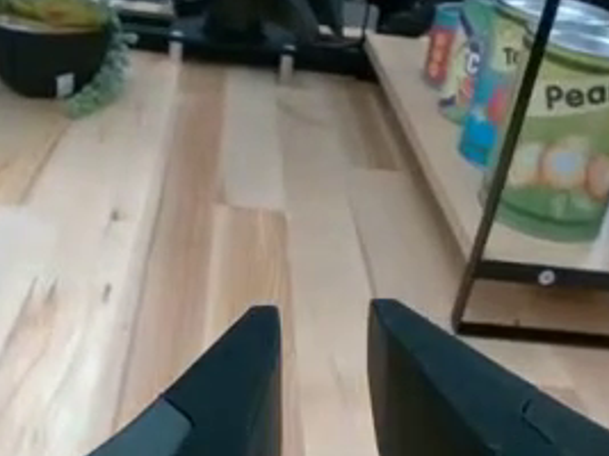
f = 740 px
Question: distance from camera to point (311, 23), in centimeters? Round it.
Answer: 49 centimeters.

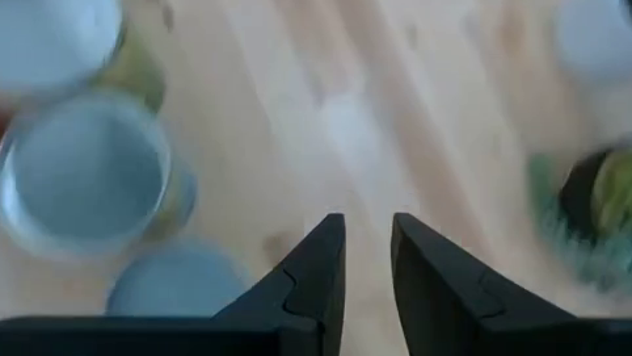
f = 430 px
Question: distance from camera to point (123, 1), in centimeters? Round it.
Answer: 33 centimeters.

